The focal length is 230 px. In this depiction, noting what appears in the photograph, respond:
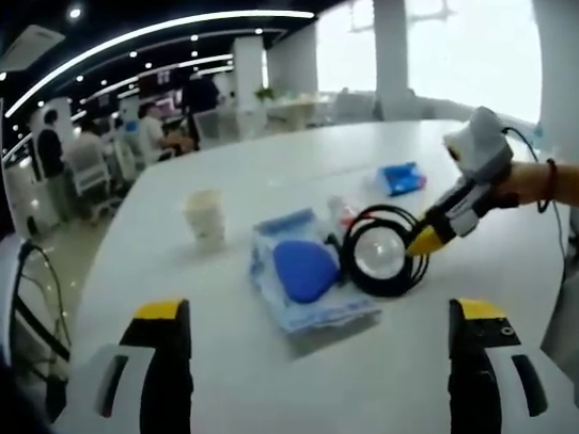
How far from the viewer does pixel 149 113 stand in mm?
1968

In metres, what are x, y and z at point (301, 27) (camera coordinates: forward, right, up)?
(3.804, 0.121, 4.285)

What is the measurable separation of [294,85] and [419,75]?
3490 mm

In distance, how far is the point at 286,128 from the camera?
3.552 metres

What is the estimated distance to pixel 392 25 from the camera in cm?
194.7

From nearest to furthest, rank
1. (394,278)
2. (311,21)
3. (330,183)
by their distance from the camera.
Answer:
(394,278) → (330,183) → (311,21)

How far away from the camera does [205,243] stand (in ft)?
1.103

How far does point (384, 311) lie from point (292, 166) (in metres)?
0.494

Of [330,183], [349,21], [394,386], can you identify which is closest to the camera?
[394,386]

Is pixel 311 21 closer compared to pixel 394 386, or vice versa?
pixel 394 386

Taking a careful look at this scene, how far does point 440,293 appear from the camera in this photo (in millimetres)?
220

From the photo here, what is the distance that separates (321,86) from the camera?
4.033 meters

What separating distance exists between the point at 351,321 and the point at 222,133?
204.6 centimetres

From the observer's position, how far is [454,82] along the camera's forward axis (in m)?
1.627

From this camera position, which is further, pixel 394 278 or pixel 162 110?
pixel 162 110

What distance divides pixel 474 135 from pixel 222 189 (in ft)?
1.733

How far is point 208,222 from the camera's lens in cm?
31.8

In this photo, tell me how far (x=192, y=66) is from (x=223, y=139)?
459.8cm

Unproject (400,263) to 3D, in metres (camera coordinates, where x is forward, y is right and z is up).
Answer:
(0.253, 0.135, -0.060)

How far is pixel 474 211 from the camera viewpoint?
0.184m

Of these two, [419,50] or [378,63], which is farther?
[378,63]

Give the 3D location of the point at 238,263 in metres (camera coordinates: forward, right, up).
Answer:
(0.316, -0.074, -0.067)

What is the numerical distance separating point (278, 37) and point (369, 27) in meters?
3.441
